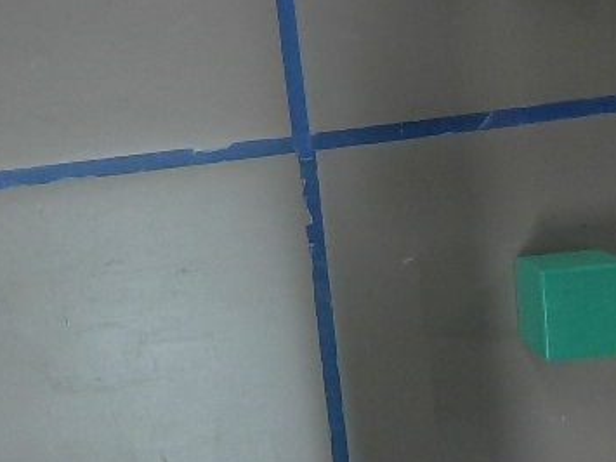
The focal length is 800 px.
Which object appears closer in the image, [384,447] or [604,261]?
[604,261]

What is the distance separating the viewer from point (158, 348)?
470 millimetres

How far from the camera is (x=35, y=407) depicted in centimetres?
47.2

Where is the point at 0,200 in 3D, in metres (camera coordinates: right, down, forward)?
(-0.177, -0.018, 0.457)

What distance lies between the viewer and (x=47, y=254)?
0.461m

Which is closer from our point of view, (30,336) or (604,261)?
(604,261)

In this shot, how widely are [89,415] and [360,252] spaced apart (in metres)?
0.189

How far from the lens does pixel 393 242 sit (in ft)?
1.533

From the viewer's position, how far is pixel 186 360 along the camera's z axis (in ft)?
1.547

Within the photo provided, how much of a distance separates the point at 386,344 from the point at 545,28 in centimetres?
19.9

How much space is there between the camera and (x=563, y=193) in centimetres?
46.7

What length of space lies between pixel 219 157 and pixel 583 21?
215mm

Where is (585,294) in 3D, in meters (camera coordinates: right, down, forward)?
(0.144, 0.033, 0.424)

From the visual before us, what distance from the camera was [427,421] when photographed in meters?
0.481

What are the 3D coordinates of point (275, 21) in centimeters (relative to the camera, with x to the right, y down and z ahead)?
(-1.8, -11.6, 45.1)

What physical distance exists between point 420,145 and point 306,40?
8.7 centimetres

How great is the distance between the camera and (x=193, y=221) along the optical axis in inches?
18.19

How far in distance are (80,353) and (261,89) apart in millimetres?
187

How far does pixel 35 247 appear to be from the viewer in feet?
1.511

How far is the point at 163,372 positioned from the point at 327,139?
0.167 m

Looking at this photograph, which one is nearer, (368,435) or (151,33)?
(151,33)
